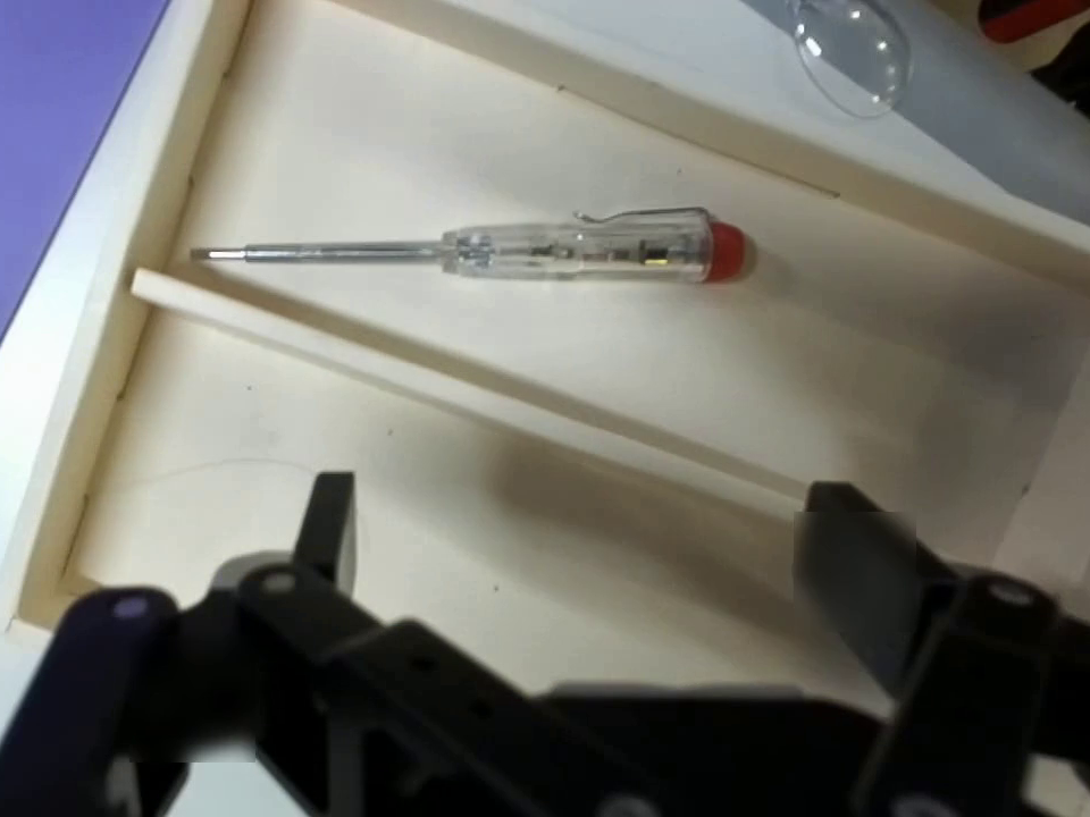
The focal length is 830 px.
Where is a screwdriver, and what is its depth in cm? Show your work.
Pixel: (581, 251)
Endpoints: (245, 245), (746, 245)
Size in pixels = 746 − 245 = 501 px
True size ≈ 13.0 cm
Distance = focal length × true size / size in pixels = 830 × 13.0 / 501 = 21.5 cm
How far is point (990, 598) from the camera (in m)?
0.11
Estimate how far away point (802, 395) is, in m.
0.23
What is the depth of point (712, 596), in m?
0.23
